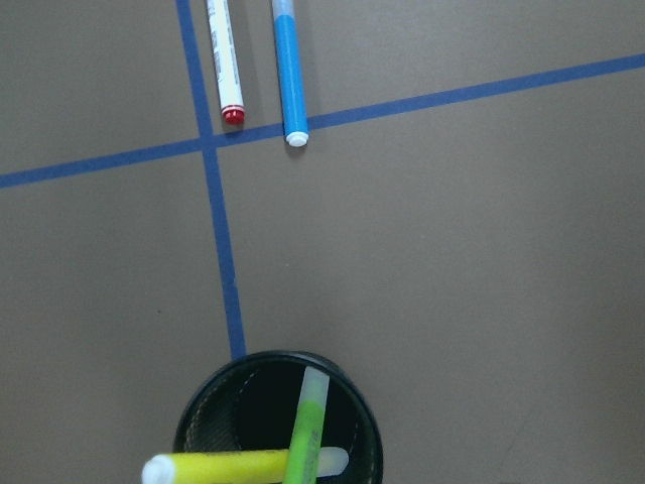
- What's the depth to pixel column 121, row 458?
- 29.4 cm.
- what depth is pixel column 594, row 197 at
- 31.5 cm.
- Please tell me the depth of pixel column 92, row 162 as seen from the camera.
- 33.3 cm.
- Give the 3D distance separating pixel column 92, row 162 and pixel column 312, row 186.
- 16.0 cm.
